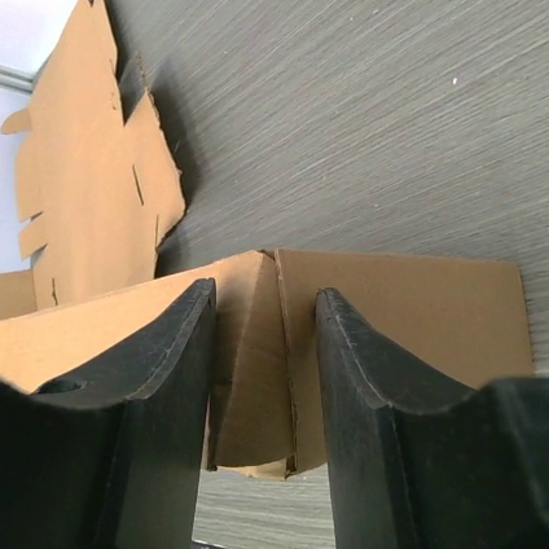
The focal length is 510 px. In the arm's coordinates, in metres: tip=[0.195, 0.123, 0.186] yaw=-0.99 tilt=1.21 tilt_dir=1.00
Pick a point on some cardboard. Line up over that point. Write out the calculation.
Cardboard: pixel (456, 312)
Where the gripper would land: (265, 298)
Error right in the picture ≈ 0.005 m
Error up in the picture ≈ -0.003 m
Picture right, in the arm's axes = (cos(yaw), sin(yaw)) = (cos(-0.99), sin(-0.99)) = (0.549, -0.836)
Picture up, in the arm's axes = (-sin(yaw), cos(yaw)) = (0.836, 0.549)
Move = error right * picture right + error up * picture up = 0.005 * (0.549, -0.836) + (-0.003) * (0.836, 0.549) = (0.000, -0.006) m
Goal = tip + move = (0.195, 0.123) + (0.000, -0.006) = (0.195, 0.117) m
Distance to move = sqrt(0.000^2 + (-0.006)^2) = 0.006 m
Lined up already (within 0.02 m)? 0.006 < 0.02, so yes
